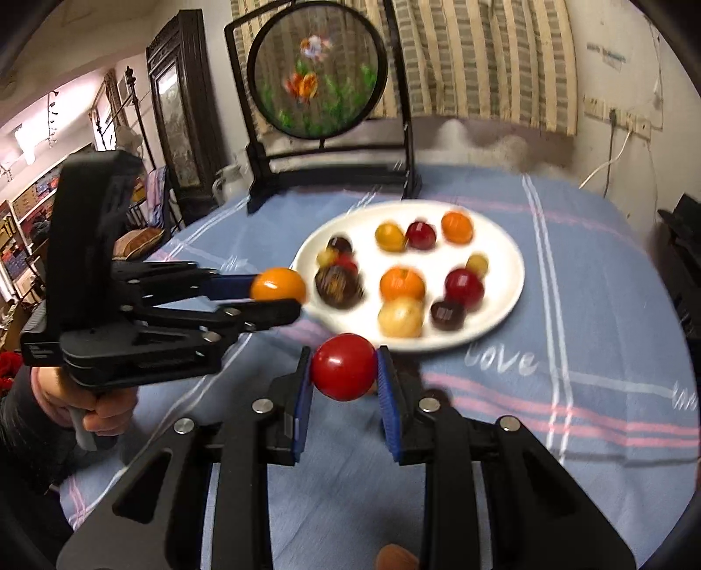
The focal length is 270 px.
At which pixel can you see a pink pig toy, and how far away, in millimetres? I can't spot any pink pig toy.
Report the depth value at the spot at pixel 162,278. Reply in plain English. It's 154 millimetres away.
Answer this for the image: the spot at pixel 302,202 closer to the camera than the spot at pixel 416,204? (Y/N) N.
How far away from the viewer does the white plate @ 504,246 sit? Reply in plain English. Close to 274 millimetres.
